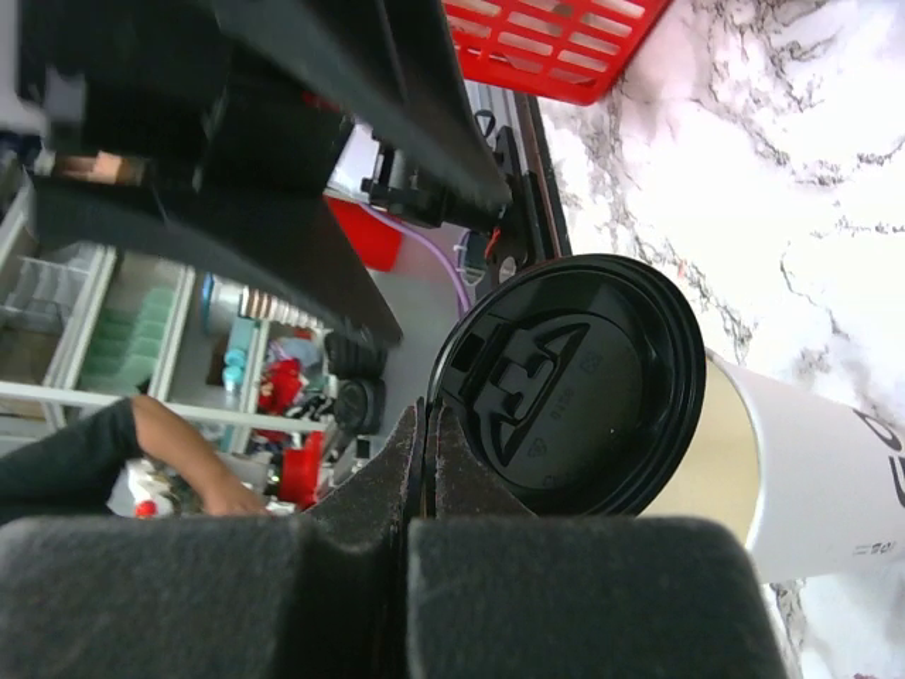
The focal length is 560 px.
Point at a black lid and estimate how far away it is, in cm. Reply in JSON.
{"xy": [570, 374], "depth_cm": 17.0}
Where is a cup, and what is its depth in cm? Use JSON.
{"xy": [796, 470], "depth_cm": 15.7}
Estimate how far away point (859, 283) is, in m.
0.244
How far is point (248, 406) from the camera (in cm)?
212.0
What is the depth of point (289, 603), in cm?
3.4
